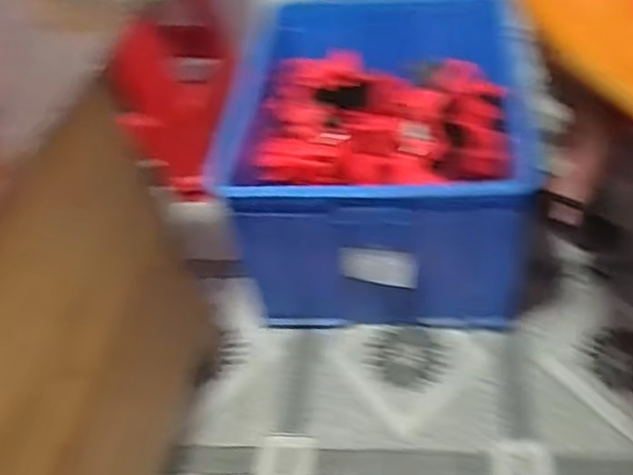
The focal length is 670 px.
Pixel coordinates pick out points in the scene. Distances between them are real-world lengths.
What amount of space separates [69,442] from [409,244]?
549 millimetres

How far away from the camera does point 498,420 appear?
106.0 centimetres

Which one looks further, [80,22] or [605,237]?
[605,237]

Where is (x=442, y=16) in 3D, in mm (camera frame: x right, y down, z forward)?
(263, -462, 1372)

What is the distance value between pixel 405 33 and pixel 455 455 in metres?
0.848

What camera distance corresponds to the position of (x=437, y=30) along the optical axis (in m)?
1.379

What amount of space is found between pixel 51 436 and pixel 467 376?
64.7 cm

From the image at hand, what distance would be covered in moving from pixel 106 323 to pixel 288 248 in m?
0.306

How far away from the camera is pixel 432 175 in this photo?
3.970 ft

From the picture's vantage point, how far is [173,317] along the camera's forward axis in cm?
105.8

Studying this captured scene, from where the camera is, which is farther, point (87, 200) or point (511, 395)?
point (511, 395)

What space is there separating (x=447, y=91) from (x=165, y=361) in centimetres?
70.5

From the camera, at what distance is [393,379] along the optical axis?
114.5 cm

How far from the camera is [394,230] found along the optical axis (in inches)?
41.56

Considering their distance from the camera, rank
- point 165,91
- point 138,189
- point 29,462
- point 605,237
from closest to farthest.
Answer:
1. point 29,462
2. point 138,189
3. point 605,237
4. point 165,91

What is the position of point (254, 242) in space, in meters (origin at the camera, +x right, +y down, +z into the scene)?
(-0.102, 0.008, 1.130)

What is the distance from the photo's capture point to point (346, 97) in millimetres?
1303

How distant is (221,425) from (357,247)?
355 millimetres

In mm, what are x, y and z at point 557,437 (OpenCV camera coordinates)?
(376, 312, 1018)

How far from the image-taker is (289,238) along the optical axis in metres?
1.063

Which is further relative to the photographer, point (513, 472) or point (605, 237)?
point (605, 237)

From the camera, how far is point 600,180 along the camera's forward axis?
1.359m

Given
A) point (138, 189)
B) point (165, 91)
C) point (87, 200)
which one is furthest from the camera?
point (165, 91)
